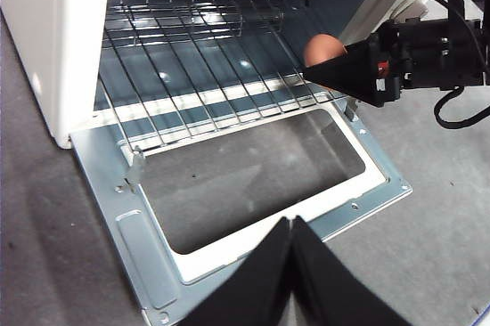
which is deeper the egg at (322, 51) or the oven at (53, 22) The egg
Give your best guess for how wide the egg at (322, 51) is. 38 mm
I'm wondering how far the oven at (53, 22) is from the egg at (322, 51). 237 mm
